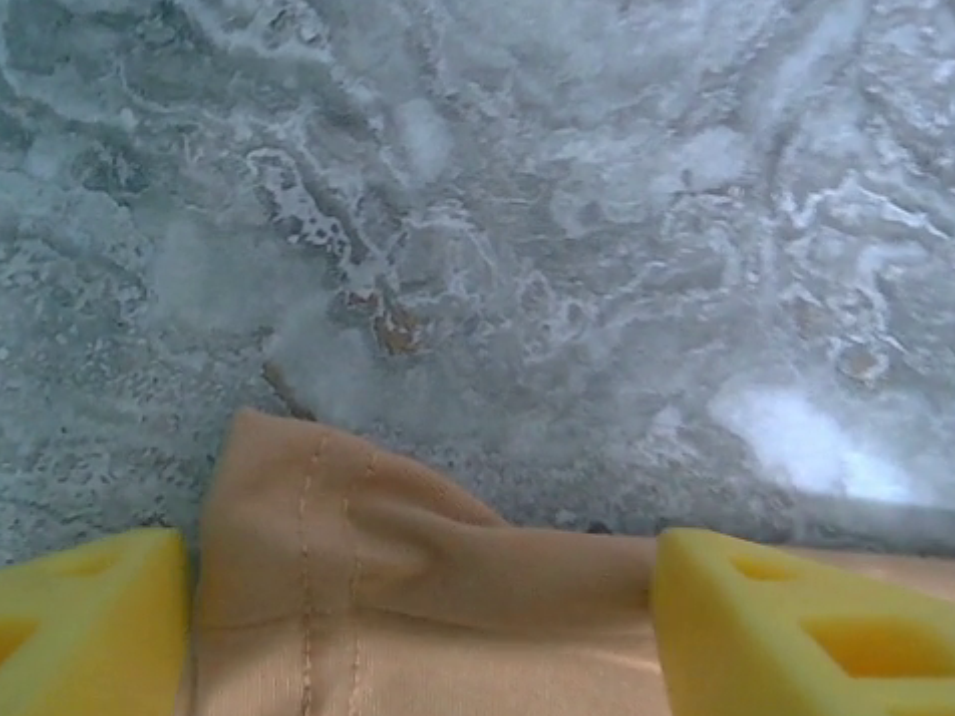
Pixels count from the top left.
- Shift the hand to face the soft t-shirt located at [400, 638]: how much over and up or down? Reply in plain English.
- The in-plane displacement between the gripper axis and the soft t-shirt located at [400, 638] amounts to 0.2 centimetres to the left and 1.1 centimetres down.
